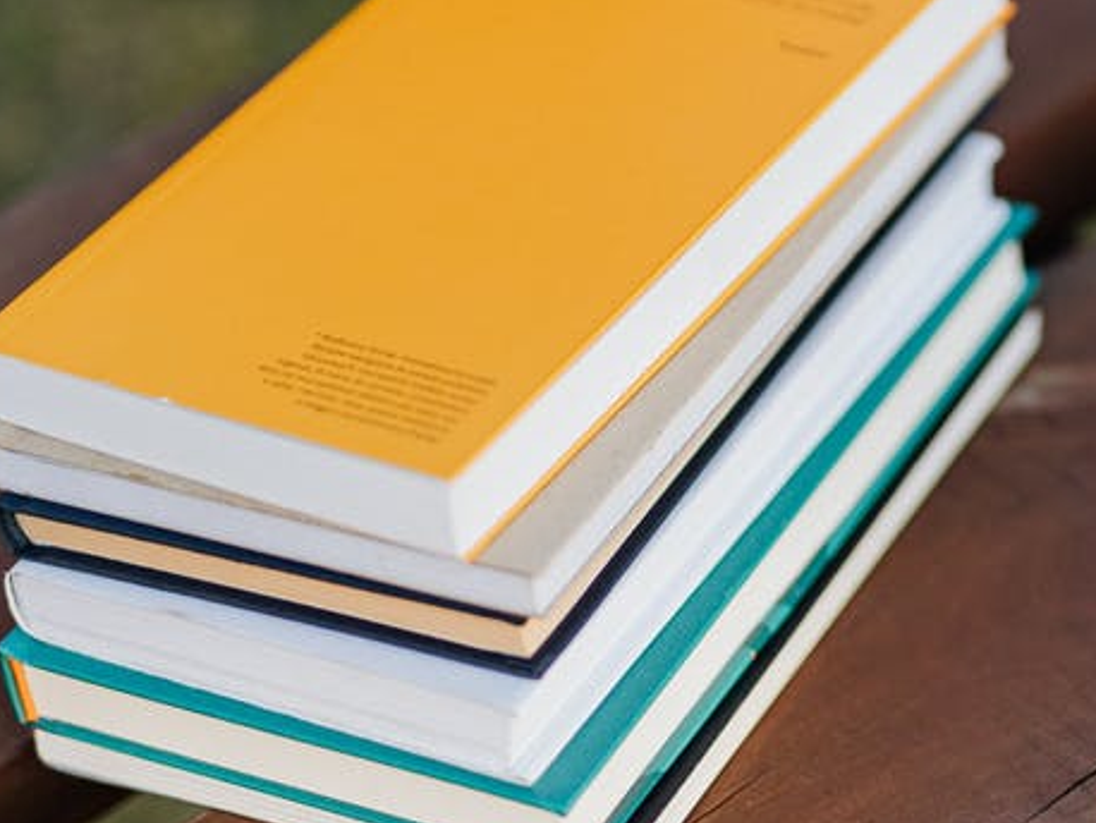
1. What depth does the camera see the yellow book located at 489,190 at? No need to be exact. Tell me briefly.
About 770 mm.
